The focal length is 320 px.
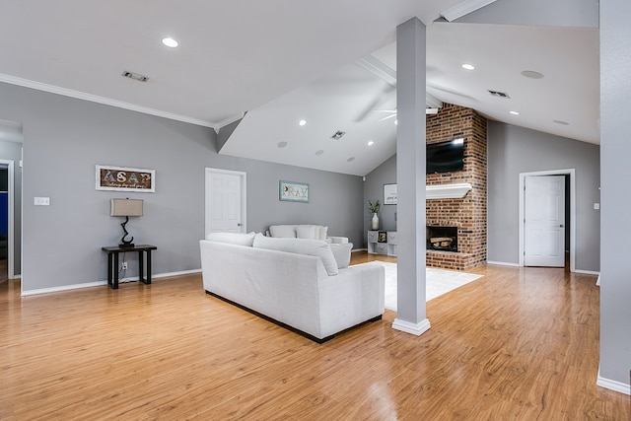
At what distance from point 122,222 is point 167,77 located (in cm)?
247

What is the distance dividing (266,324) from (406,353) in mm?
1369

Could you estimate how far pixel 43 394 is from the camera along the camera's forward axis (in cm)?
193

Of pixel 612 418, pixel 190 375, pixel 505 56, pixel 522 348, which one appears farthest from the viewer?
pixel 505 56

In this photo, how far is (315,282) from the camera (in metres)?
2.65

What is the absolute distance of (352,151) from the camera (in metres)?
8.10

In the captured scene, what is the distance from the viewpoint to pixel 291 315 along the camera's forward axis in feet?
9.57

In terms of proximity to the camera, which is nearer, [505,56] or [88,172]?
[505,56]

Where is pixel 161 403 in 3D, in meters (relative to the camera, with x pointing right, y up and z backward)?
(-0.90, -1.13, -1.83)

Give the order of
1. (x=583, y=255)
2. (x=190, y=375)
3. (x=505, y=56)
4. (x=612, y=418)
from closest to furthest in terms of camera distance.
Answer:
(x=612, y=418) < (x=190, y=375) < (x=505, y=56) < (x=583, y=255)

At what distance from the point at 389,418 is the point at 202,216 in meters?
5.16

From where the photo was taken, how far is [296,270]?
9.23 feet

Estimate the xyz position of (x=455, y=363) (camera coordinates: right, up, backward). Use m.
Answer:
(1.04, -1.13, -2.32)

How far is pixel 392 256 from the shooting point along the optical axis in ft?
27.0

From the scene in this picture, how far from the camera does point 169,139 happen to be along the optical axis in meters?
5.62

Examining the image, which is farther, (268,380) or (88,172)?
(88,172)

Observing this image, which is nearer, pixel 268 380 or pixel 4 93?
pixel 268 380

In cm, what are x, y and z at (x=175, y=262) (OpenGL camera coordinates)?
(-254, -94, -569)

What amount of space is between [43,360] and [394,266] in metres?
5.57

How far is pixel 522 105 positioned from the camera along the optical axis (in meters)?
4.57

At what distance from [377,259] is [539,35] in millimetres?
5707

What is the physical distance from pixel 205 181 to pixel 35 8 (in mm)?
3596

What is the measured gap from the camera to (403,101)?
3.02m
